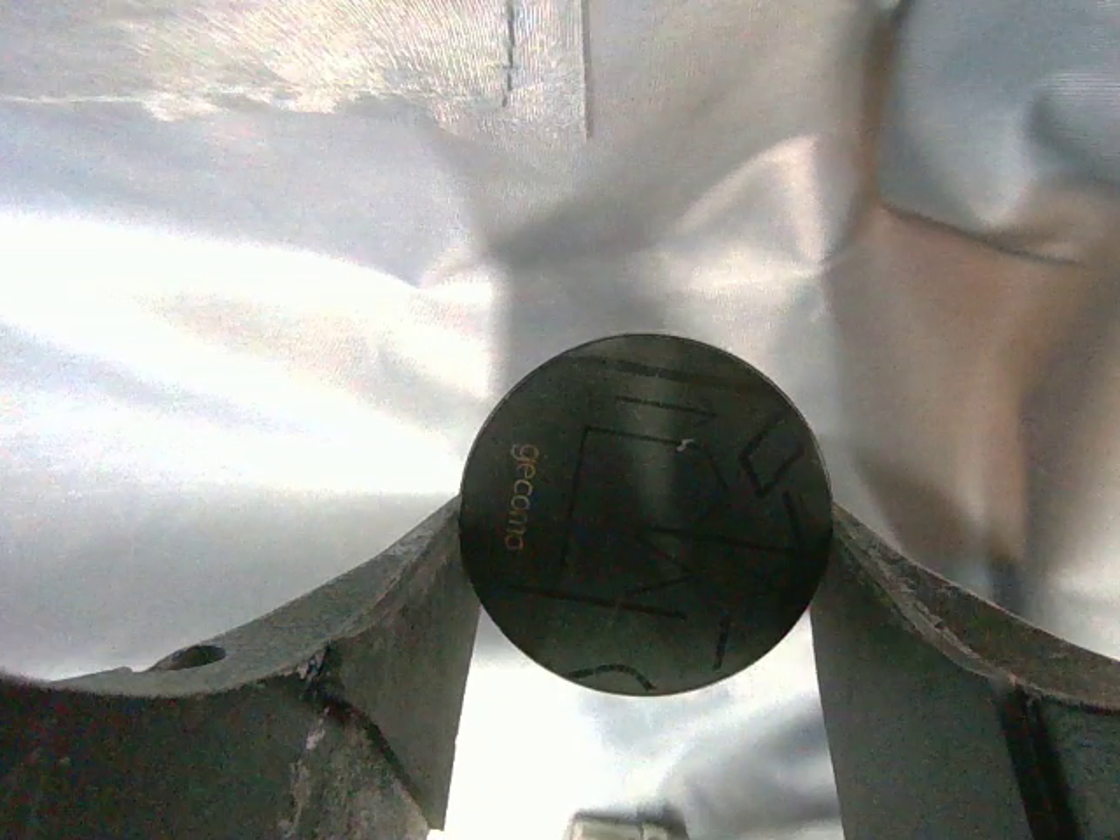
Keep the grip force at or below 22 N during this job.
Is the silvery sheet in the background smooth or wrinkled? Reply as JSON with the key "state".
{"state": "wrinkled"}

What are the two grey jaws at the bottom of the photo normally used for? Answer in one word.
Gripping

Say the depth of the black round container at (643, 508). (in m) Round it.
0.12 m

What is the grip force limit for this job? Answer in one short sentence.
The grip force limit is 22 N.

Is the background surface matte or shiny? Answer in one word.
Shiny

Determine the physical width of the black round container at (643, 508). (in m) Round it.
0.06 m

